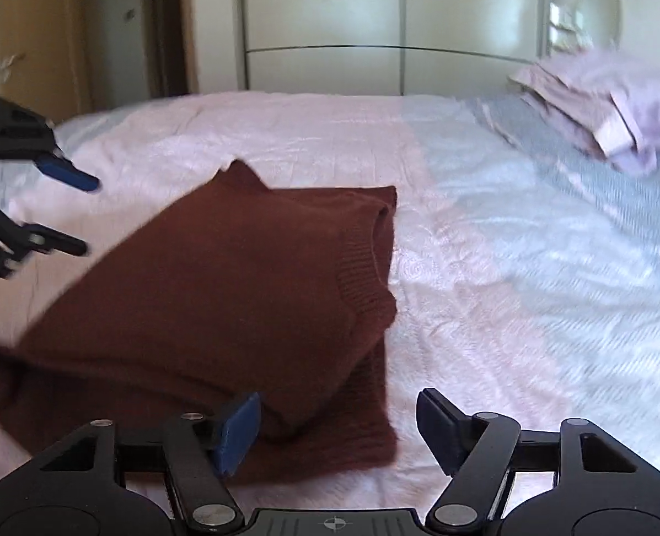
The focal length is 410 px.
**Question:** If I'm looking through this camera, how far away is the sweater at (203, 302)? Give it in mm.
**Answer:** Looks like 307mm.

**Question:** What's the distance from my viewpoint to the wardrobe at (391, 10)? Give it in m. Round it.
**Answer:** It's about 1.93m away.

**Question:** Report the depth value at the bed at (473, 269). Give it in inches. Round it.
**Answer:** 15in.

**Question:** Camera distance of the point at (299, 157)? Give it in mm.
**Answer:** It's 736mm away.

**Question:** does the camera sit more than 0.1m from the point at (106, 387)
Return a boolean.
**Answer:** true

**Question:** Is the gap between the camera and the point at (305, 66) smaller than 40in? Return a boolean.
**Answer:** false

